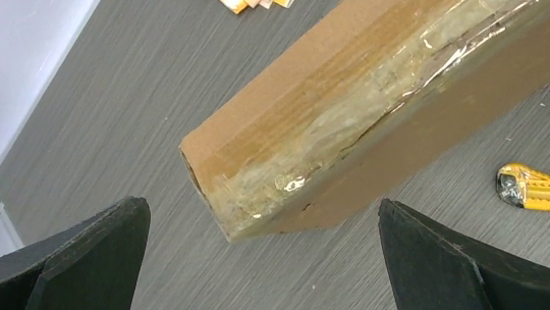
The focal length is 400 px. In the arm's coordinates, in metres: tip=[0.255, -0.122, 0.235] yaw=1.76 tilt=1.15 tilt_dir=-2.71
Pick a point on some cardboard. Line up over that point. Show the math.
Cardboard: at (471, 19)
Going straight down, the gripper lands at: (388, 226)
Error right in the picture ≈ 0.077 m
Error up in the picture ≈ 0.073 m
Picture right, in the arm's axes = (cos(yaw), sin(yaw)) = (cos(1.76), sin(1.76)) = (-0.188, 0.982)
Picture up, in the arm's axes = (-sin(yaw), cos(yaw)) = (-0.982, -0.188)
Move = error right · picture right + error up · picture up = 0.077 · (-0.188, 0.982) + 0.073 · (-0.982, -0.188) = (-0.086, 0.062) m
Goal = tip + move = (0.255, -0.122) + (-0.086, 0.062) = (0.169, -0.060) m
Length of the move = √((-0.086)² + 0.062²) = 0.106 m
Lined up before the move (within 0.02 m)? 0.106 ≥ 0.02, so no
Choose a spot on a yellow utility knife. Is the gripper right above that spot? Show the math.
Yellow utility knife: at (526, 188)
Going straight down, the gripper lands at: (388, 226)
Error right in the picture ≈ 0.104 m
Error up in the picture ≈ 0.024 m
Picture right, in the arm's axes = (cos(yaw), sin(yaw)) = (cos(1.76), sin(1.76)) = (-0.188, 0.982)
Picture up, in the arm's axes = (-sin(yaw), cos(yaw)) = (-0.982, -0.188)
Move = error right · picture right + error up · picture up = 0.104 · (-0.188, 0.982) + 0.024 · (-0.982, -0.188) = (-0.043, 0.098) m
Goal = tip + move = (0.255, -0.122) + (-0.043, 0.098) = (0.212, -0.024) m
Length of the move = √((-0.043)² + 0.098²) = 0.107 m
Lined up (within 0.02 m)? 0.107 ≥ 0.02, so no
